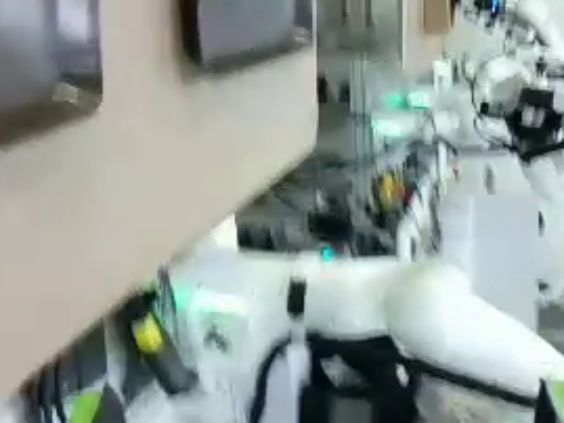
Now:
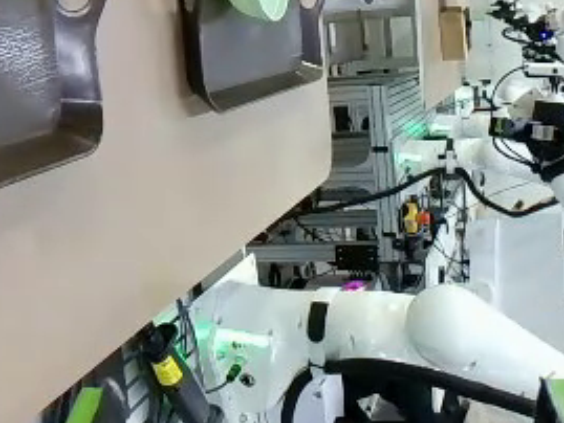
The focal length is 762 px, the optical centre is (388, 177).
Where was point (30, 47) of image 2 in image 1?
[31, 11]
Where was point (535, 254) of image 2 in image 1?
[508, 232]
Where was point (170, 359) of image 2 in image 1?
[150, 324]
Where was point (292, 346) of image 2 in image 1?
[270, 317]
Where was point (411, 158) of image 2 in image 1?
[389, 128]
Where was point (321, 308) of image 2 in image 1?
[302, 286]
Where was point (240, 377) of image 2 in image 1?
[215, 342]
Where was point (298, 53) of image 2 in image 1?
[291, 24]
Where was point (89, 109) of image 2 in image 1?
[89, 75]
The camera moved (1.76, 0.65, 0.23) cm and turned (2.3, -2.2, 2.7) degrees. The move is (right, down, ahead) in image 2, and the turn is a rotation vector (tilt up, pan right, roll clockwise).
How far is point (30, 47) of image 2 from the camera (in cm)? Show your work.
In image 1: (31, 11)
Lens distortion: too large to triangulate
Depth by eye ≈ 46.4 cm
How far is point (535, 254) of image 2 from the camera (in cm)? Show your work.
In image 1: (508, 232)
Lens distortion: small
With the camera's turn undone = (508, 232) rotated by (-2.3, 2.2, -2.7) degrees = (542, 257)
Parallax in x = 542 - 535 = 7 px, too small to triangulate
Depth by eye ≈ 274.9 cm
